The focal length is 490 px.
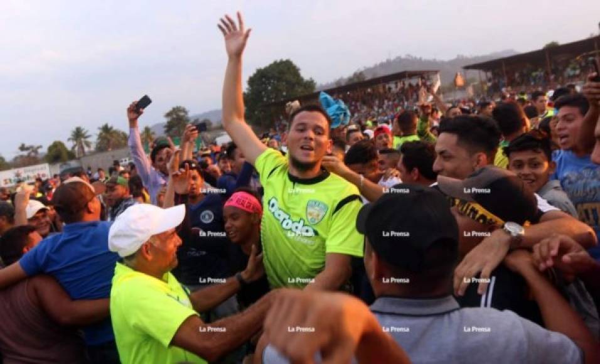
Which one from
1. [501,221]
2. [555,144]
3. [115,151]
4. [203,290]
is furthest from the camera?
[115,151]

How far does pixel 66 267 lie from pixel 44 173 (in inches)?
1455

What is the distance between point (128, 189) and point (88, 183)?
307 cm

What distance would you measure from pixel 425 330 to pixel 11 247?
3.21 metres

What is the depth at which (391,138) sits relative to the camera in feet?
26.0

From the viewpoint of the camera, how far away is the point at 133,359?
2.42 meters

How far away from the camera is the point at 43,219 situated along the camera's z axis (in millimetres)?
5488

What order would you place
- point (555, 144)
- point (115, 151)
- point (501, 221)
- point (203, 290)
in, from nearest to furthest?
1. point (501, 221)
2. point (203, 290)
3. point (555, 144)
4. point (115, 151)

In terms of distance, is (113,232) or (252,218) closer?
(113,232)

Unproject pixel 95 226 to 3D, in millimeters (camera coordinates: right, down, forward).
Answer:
(-1369, 301, 3299)

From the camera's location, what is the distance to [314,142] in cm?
307

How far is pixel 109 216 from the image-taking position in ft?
21.6

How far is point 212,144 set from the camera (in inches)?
940

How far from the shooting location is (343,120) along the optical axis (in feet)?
12.8

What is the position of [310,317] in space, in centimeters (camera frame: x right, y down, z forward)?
(2, 23, 82)

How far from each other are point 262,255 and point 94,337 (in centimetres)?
122

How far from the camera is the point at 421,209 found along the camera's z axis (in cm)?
147

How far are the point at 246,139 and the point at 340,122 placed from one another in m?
0.81

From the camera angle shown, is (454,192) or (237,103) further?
(237,103)

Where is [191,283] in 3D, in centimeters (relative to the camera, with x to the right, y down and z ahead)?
(-86, 80, 388)

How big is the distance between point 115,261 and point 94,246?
0.17 metres

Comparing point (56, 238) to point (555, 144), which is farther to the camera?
point (555, 144)

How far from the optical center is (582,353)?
59.7 inches
